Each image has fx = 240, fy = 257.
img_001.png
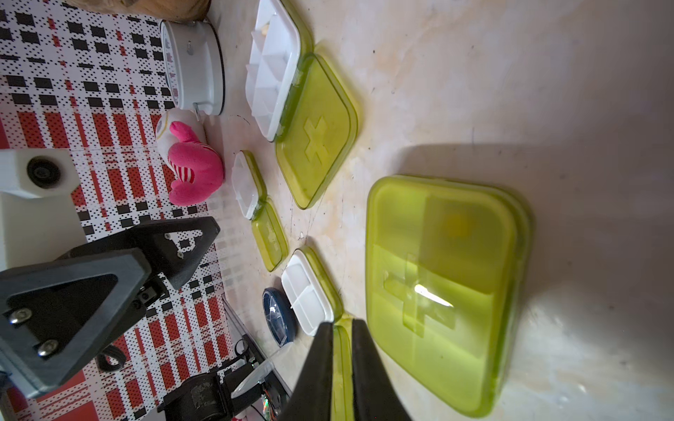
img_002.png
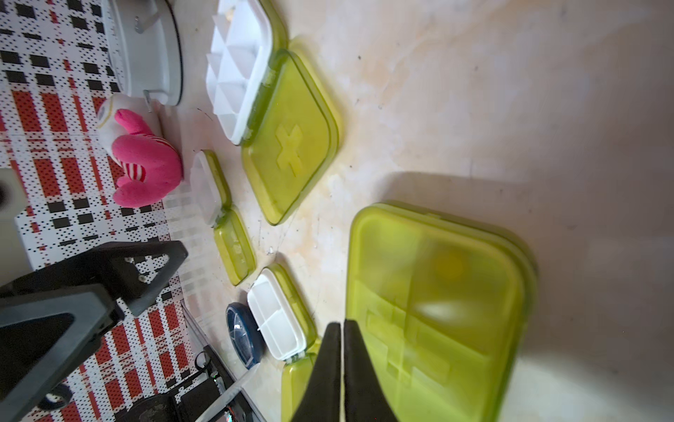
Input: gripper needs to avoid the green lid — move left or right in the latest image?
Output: left
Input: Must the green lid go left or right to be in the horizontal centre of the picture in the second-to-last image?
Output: left
